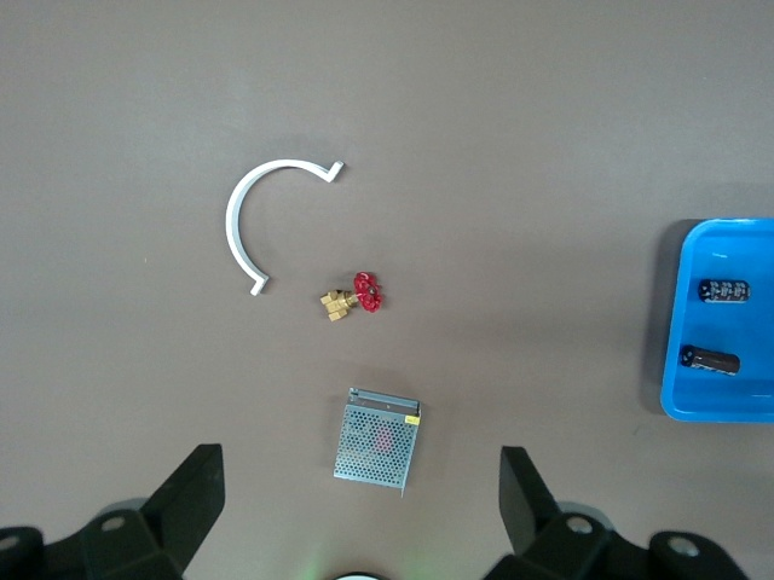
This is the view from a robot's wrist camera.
Does the TCP fall short of the red valve handle after 80 centimeters along its heading? Answer yes or no.
=> No
What's the end-effector-frame vertical offset between the gripper's line and the red valve handle? Report lengths in cm. No need to be exact. Leave out the unit. Use signs: + is up.
=> 3
